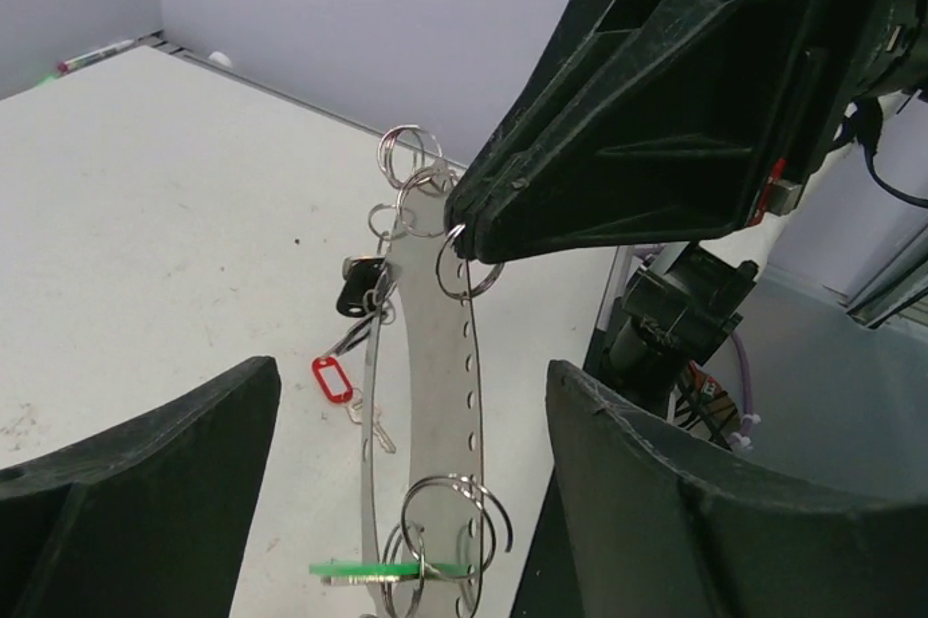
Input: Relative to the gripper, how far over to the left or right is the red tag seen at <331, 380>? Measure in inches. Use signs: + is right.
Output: -3.0
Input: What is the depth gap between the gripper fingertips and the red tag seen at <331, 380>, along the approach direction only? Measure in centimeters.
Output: 16.7
